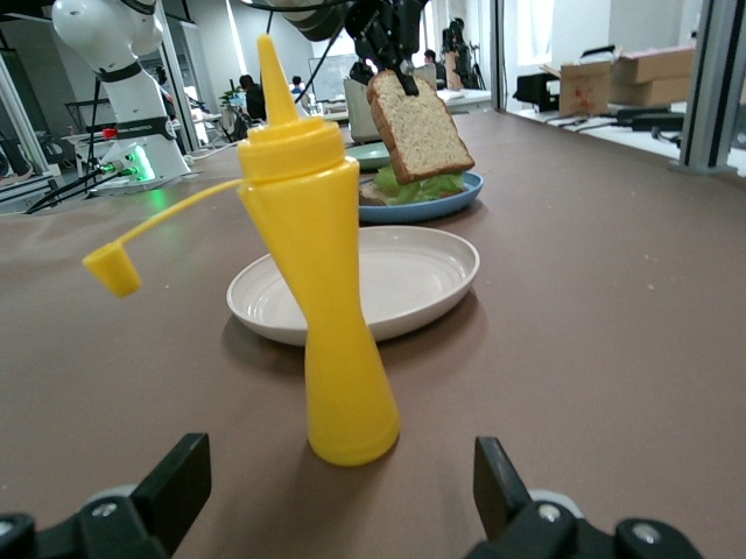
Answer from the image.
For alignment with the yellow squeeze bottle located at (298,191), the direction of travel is left.
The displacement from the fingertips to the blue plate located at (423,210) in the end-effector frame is 6.9 cm right, 9.9 cm up and 36.3 cm forward.
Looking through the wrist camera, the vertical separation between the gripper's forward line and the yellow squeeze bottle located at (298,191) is 9.0 cm up.
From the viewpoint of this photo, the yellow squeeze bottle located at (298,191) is 14.6 cm away.
